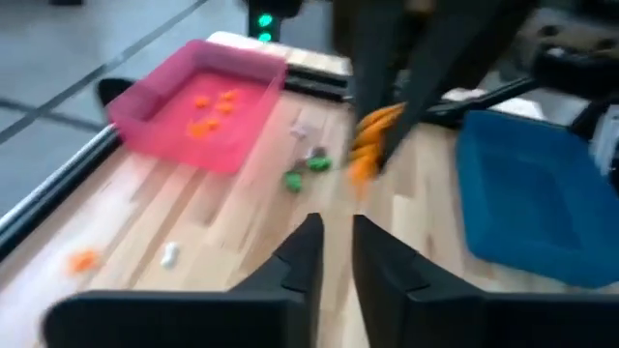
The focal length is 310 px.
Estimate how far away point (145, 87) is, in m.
0.482
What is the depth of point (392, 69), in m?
0.109
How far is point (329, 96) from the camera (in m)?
0.606
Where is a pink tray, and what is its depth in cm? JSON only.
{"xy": [209, 69], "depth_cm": 60.9}
